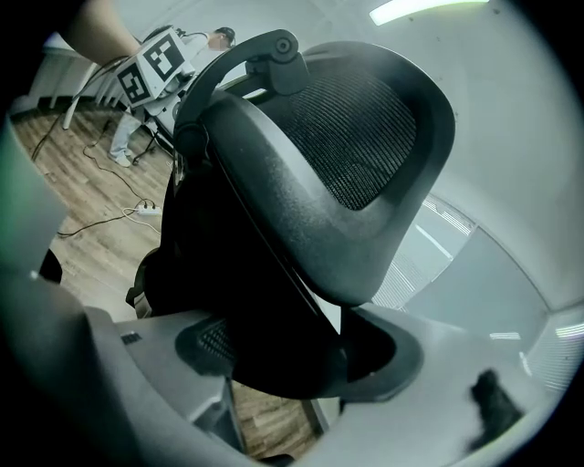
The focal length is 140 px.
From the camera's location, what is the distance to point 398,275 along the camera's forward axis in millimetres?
1131

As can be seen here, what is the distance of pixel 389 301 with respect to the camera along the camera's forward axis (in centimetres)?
106.5
